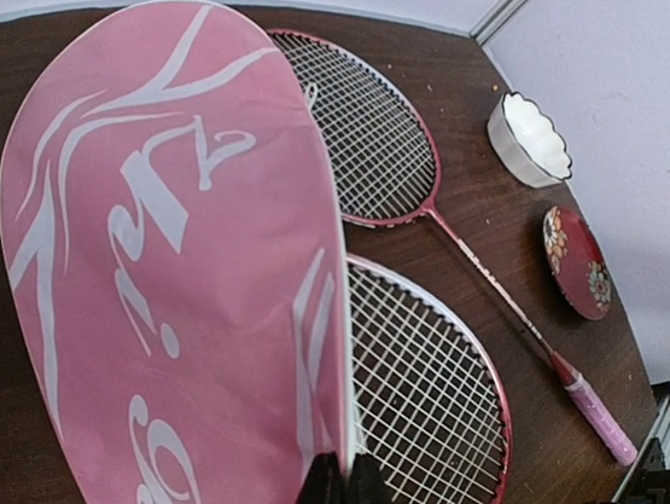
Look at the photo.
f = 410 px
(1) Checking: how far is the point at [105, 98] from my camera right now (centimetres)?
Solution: 21.0 cm
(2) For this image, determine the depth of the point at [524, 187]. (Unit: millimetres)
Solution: 484 mm
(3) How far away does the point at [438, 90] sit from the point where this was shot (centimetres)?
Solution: 48.3 cm
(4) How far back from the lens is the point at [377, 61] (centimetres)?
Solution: 45.0 cm
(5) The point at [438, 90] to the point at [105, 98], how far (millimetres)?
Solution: 402 mm
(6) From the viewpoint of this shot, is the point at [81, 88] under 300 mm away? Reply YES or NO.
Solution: YES
